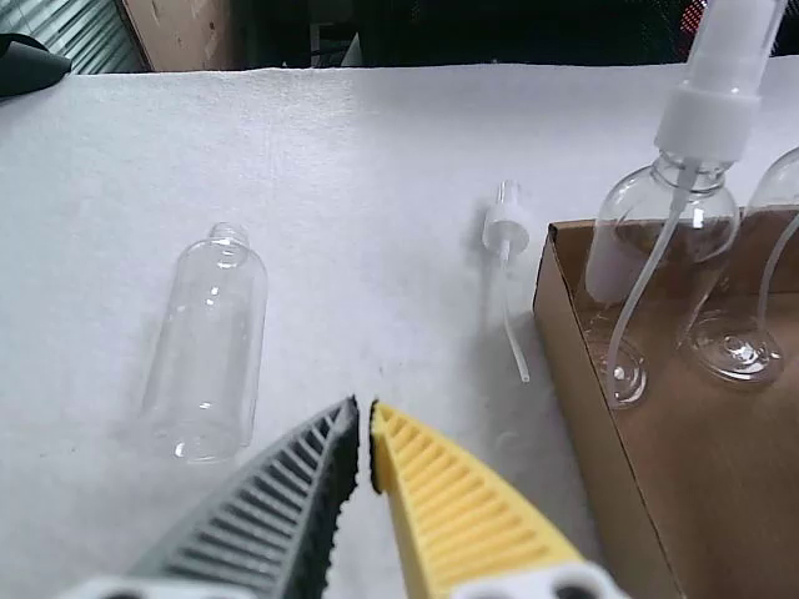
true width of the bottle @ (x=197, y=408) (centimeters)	4.9
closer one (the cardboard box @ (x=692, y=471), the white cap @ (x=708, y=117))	white cap
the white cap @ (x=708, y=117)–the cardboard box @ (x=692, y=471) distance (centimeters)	13.1
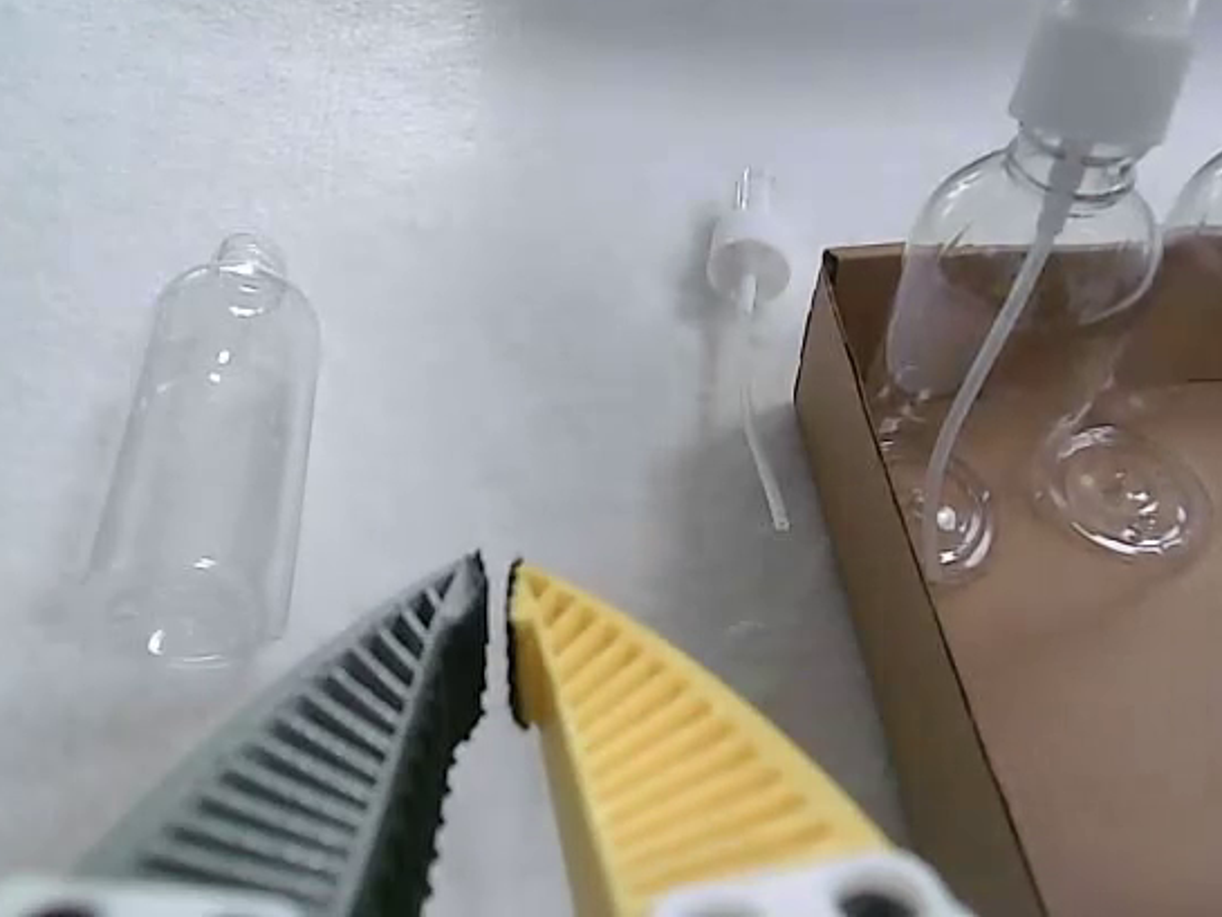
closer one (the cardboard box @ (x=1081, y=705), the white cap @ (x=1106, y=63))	white cap
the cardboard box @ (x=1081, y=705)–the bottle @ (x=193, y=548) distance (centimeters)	19.8
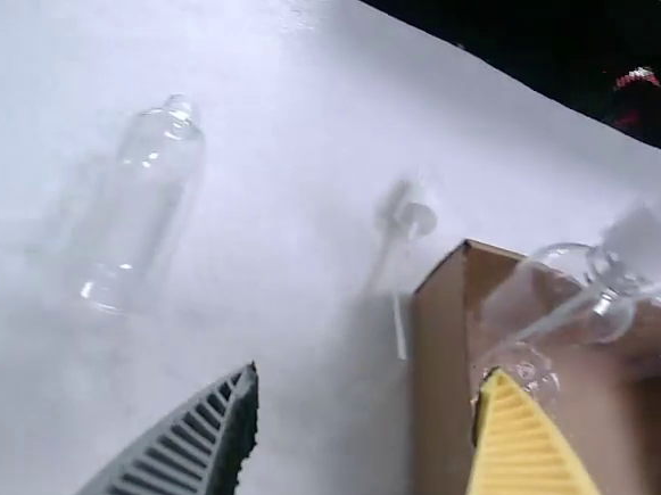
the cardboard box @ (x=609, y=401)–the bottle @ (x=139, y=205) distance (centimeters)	26.8
